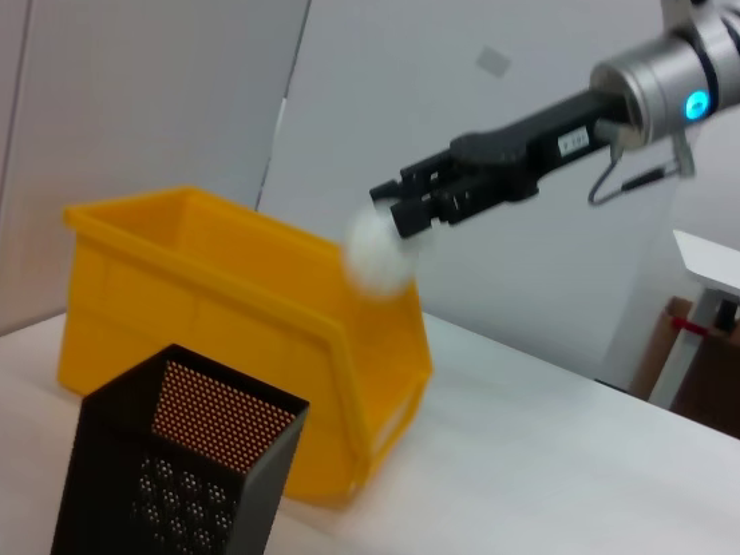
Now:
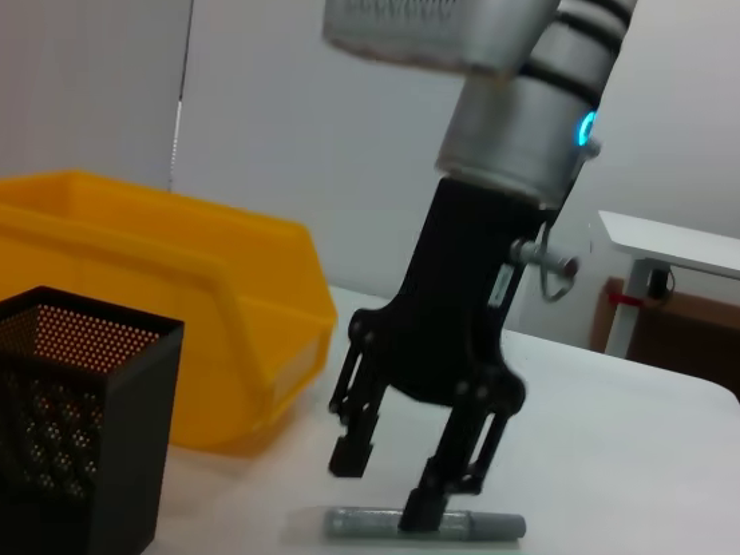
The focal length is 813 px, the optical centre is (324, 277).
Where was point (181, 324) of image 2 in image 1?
[307, 404]
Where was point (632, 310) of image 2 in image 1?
[695, 338]
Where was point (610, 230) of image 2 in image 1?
[685, 256]
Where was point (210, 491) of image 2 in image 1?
[301, 549]
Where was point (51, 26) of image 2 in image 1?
[180, 33]
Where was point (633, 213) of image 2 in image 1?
[709, 236]
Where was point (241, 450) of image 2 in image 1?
[329, 501]
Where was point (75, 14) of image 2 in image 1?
[204, 20]
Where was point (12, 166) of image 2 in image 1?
[126, 169]
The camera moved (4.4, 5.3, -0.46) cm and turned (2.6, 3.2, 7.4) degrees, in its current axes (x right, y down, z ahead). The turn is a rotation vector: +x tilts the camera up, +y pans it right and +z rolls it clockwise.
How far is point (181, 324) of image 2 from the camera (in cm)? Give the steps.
Same point in image 1: (307, 404)
Lens distortion: small
With the camera's turn undone = (307, 404) rotated by (-2.6, -3.2, -7.4) degrees = (280, 446)
Shift in y = 446 - 324 = 122 px
Pixels from centre = 446 - 277 = 169 px
Depth = (focal length * move down - pixels from centre * move ahead) / shift = (813 * 5.3 - 169 * (-0.46)) / 122 = (4308.9 - (-77.74)) / 122 = 4386.64 / 122 = 36.0 cm
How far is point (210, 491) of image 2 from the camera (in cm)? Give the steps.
Same point in image 1: (301, 549)
Lens distortion: small
With the camera's turn undone = (301, 549) rotated by (-2.6, -3.2, -7.4) degrees = (293, 595)
Shift in y = 595 - 491 = 104 px
Pixels from centre = 595 - 277 = 318 px
Depth = (focal length * move down - pixels from centre * move ahead) / shift = (813 * 5.3 - 318 * (-0.46)) / 104 = (4308.9 - (-146.28)) / 104 = 4455.18 / 104 = 42.8 cm
